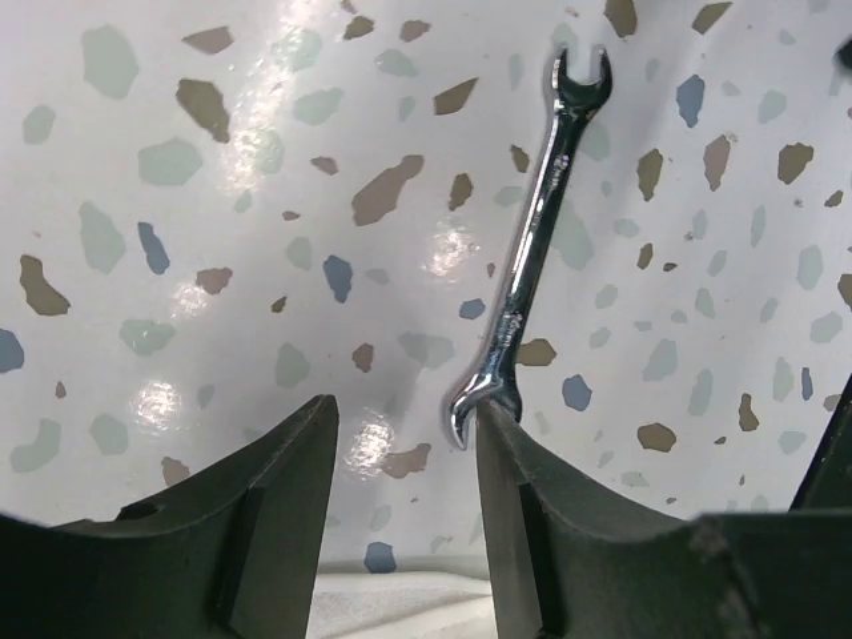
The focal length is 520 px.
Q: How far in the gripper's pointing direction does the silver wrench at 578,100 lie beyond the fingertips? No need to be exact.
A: Depth-wise, along the approach, the silver wrench at 578,100 lies in front of the fingers by 0.10 metres.
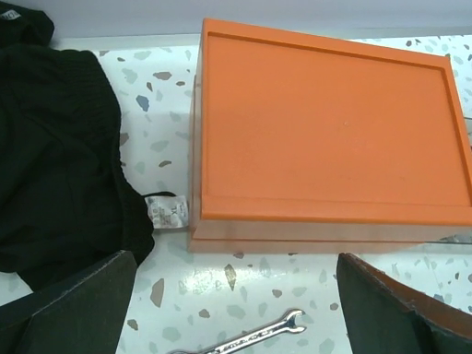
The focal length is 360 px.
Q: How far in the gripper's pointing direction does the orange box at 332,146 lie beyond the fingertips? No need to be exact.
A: Depth-wise, along the approach, the orange box at 332,146 lies in front of the fingers by 0.13 metres.
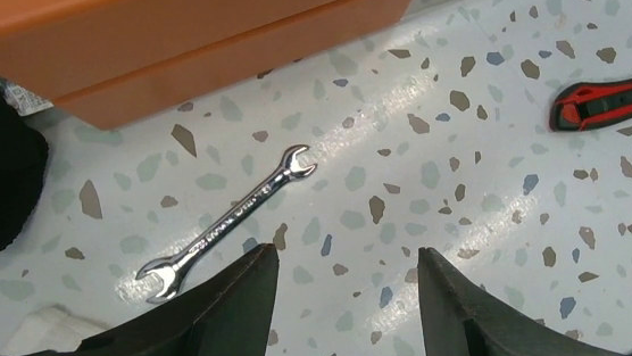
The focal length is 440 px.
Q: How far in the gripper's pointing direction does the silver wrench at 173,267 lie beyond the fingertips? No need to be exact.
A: Depth-wise, along the approach, the silver wrench at 173,267 lies in front of the fingers by 0.08 metres.
